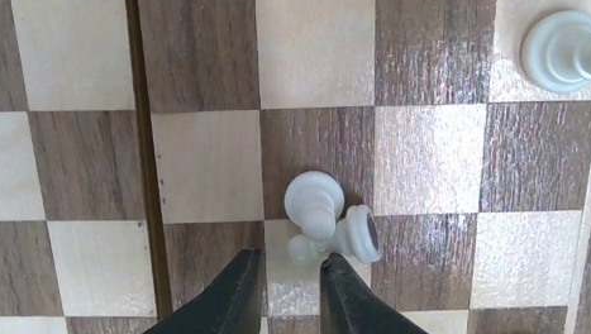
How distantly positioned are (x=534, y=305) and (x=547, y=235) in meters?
0.02

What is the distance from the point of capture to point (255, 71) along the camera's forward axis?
140 millimetres

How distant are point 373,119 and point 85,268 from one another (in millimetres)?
92

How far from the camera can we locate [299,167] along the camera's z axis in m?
0.15

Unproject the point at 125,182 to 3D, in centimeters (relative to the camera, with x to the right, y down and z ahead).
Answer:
(-4.6, 0.4, 14.8)

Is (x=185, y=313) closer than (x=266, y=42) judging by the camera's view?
Yes

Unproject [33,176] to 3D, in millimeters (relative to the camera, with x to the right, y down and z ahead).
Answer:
(-71, 3, 148)

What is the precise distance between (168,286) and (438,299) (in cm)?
7.9

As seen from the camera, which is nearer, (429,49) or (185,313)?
(185,313)

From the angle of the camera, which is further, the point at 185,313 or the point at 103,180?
the point at 103,180

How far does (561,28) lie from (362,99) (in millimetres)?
50

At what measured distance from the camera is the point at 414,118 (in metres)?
0.14

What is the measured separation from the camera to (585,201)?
5.95 inches

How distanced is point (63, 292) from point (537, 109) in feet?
0.47

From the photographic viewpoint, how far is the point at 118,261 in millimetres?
155

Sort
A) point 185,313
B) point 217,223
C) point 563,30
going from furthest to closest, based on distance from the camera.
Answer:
1. point 217,223
2. point 563,30
3. point 185,313

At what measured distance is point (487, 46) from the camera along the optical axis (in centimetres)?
13.9

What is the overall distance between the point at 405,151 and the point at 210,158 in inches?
2.04

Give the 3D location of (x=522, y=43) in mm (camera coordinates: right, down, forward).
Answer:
(57, -31, 139)

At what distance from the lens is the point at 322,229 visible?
0.479 ft

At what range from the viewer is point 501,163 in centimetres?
14.8

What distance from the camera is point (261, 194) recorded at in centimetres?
14.9

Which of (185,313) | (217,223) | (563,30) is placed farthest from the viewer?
(217,223)
